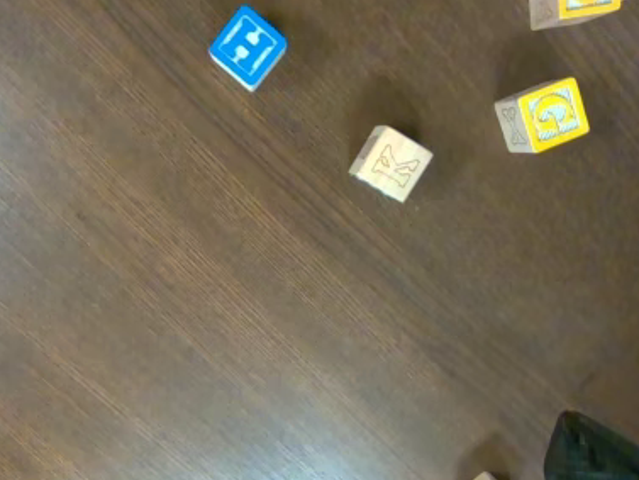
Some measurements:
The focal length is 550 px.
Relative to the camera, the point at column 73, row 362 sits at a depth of 333 mm.
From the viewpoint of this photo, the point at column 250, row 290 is 337 mm away.
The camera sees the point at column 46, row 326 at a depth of 328 mm.
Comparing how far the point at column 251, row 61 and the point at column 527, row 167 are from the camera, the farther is the point at column 527, row 167.
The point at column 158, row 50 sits 309 mm from the camera.
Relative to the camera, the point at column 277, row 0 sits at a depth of 313 mm.
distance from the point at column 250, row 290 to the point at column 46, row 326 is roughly 132 mm
